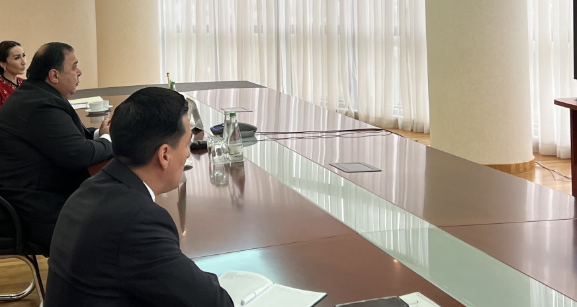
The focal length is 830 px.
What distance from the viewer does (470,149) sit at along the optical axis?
258 inches

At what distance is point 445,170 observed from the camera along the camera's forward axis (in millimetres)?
3270

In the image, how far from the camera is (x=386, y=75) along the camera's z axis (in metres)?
8.64

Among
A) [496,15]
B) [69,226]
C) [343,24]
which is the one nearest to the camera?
[69,226]

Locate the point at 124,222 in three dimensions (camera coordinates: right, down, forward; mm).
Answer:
(-345, 145, 1779)

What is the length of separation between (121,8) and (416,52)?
3391mm

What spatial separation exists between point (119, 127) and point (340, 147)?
1.96 metres

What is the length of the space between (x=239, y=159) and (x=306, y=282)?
1.52 meters

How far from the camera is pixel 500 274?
2088mm

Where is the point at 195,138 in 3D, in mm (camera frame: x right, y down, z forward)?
(-449, -71, 4061)

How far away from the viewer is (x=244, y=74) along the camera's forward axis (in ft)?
33.3

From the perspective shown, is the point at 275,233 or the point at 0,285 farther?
the point at 0,285

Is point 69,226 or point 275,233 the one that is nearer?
point 69,226

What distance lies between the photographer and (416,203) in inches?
110

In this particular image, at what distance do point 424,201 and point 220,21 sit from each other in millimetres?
7794

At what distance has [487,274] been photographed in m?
2.09

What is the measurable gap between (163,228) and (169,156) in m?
0.20

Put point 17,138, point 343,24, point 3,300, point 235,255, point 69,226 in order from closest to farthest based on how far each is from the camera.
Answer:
point 69,226
point 235,255
point 17,138
point 3,300
point 343,24

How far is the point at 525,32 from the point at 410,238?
451 centimetres

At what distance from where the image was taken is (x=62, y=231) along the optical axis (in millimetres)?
1900

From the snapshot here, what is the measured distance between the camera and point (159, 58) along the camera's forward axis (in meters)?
9.89

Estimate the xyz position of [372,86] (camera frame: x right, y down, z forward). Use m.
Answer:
(0.90, -0.72, 8.88)

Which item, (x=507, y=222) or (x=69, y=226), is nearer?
(x=69, y=226)
